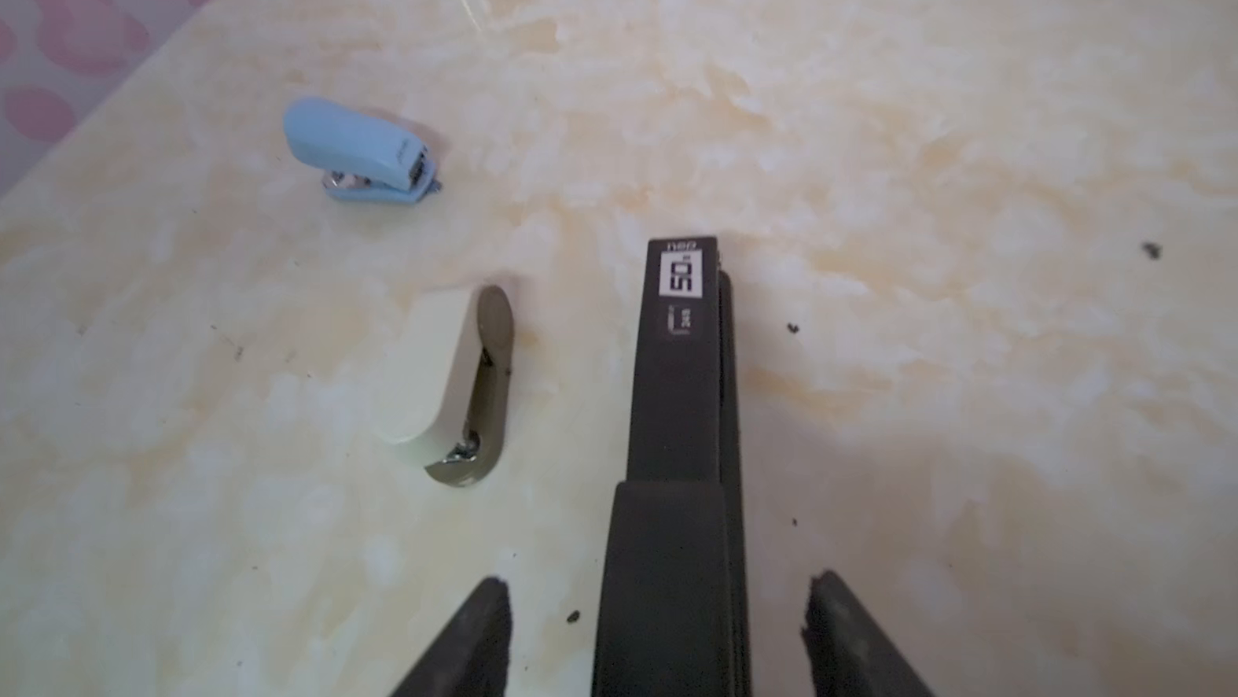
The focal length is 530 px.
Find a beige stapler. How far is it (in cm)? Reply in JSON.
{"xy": [442, 391], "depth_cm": 16.0}
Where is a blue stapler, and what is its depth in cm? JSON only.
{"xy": [373, 158], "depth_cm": 22.9}
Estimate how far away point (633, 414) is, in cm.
14.5
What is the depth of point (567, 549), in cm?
17.1
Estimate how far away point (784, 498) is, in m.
0.167
